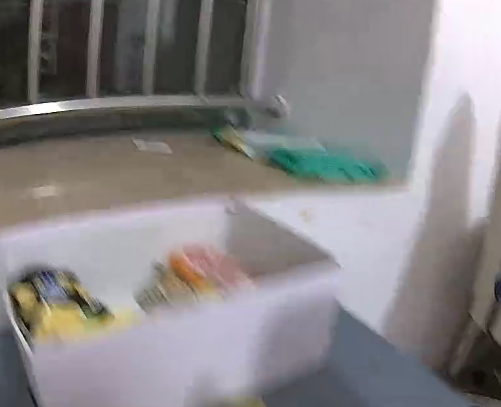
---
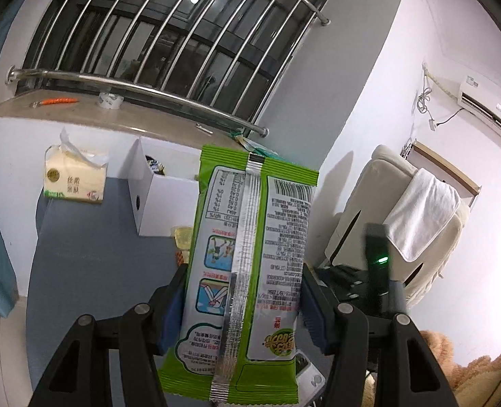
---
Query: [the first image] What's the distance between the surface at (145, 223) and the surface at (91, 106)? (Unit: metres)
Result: 0.454 meters
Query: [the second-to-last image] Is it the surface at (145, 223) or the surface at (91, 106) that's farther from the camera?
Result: the surface at (91, 106)
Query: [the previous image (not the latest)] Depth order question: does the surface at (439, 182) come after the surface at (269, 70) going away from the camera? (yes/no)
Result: no
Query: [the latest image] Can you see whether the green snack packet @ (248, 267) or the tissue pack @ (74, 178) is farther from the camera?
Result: the tissue pack
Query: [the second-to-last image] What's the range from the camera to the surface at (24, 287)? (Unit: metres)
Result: 0.343 meters
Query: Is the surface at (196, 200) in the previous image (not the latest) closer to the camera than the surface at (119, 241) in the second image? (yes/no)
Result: no
